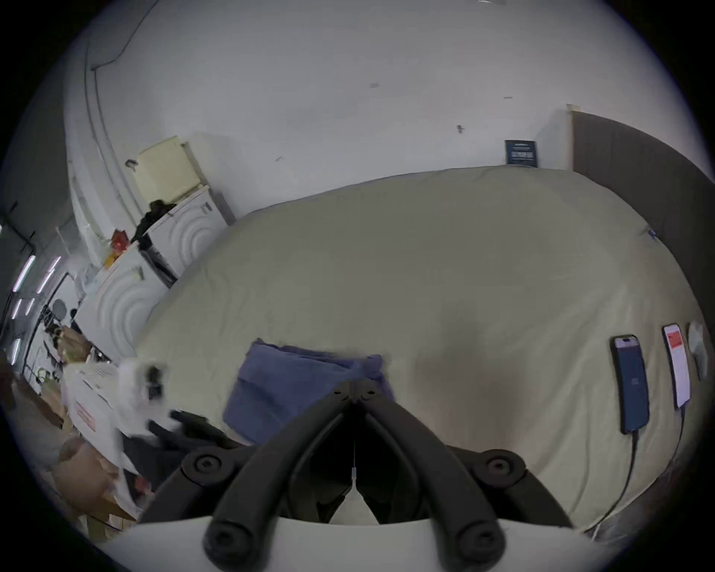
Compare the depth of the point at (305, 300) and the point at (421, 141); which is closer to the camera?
the point at (305, 300)
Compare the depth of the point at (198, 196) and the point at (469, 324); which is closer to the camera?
the point at (469, 324)
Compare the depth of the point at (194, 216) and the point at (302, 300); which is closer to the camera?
the point at (302, 300)
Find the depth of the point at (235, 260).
71.9 cm
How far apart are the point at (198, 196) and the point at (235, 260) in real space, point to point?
84.5 cm
